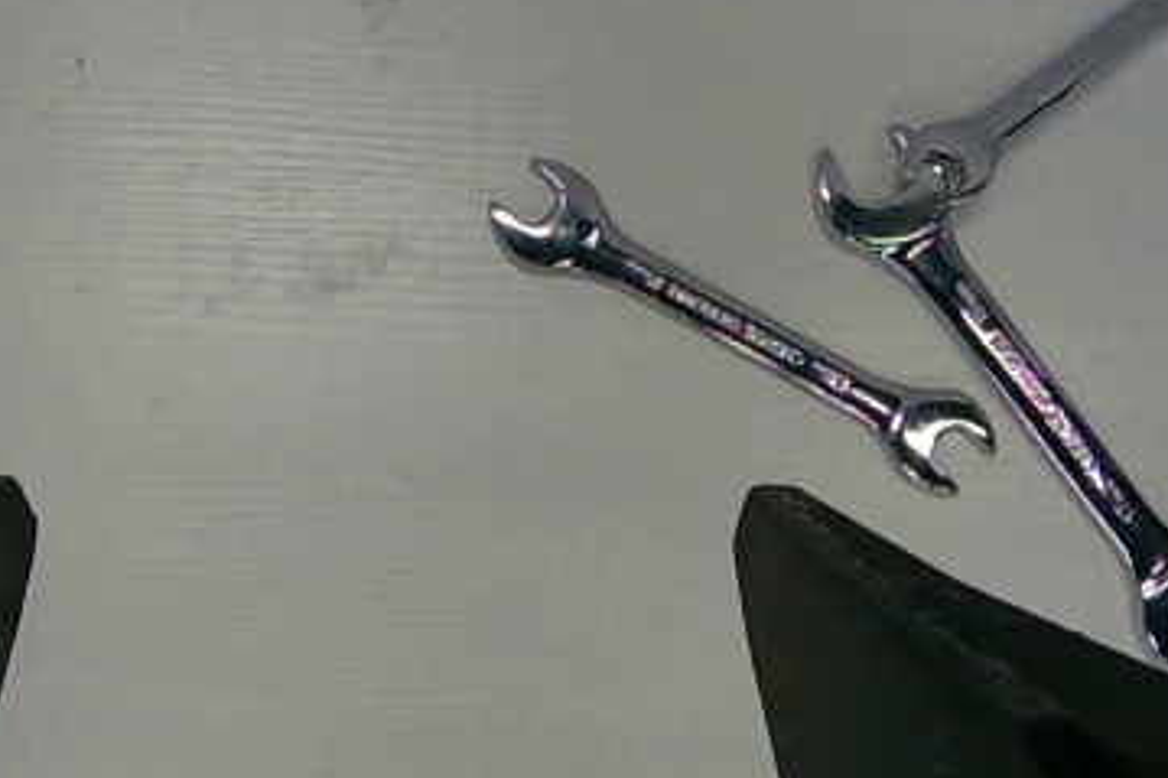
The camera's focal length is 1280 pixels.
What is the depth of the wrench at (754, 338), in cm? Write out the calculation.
Real size ≈ 12.6 cm
Edge pixels: (546, 218), (935, 442)
Size in pixels = √((935 − 546)² + (442 − 218)²) = 449 px
Depth = focal length × real size ÷ size in pixels = 1280 × 12.6 ÷ 449 = 35.9 cm
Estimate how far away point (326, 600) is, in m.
0.359
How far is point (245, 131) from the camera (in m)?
0.375
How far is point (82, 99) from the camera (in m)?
0.377
